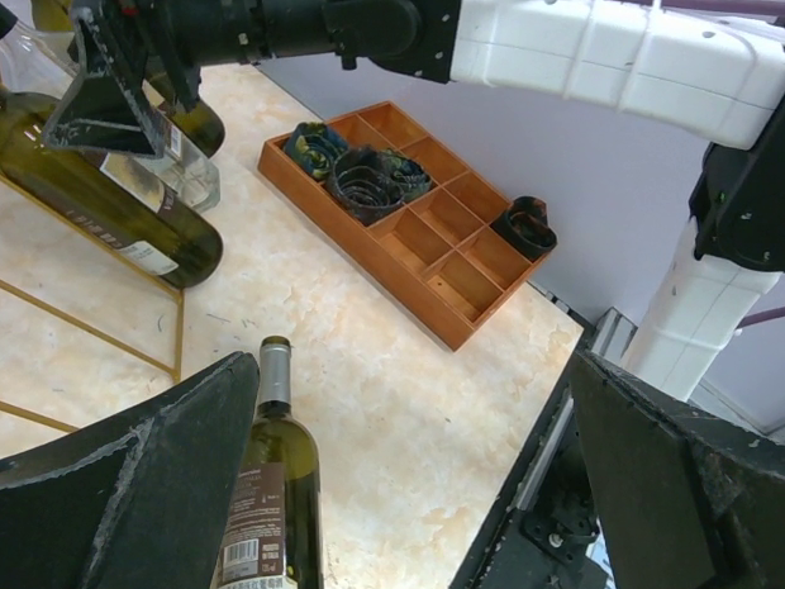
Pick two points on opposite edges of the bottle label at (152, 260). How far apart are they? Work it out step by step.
Actual span ≈ 4.2 cm
Edge pixels: (129, 245), (169, 272)
Span in the image = √((169 - 129)² + (272 - 245)²) = 48 px
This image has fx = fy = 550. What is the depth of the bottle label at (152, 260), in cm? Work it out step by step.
Depth = focal length · actual span / span in the image = 550 · 4.2 / 48 = 48.1 cm
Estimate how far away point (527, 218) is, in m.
0.768
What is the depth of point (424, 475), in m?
0.539
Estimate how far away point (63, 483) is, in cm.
6.8
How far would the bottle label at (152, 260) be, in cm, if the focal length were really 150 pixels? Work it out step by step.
Depth = focal length · actual span / span in the image = 150 · 4.2 / 48 = 13.1 cm
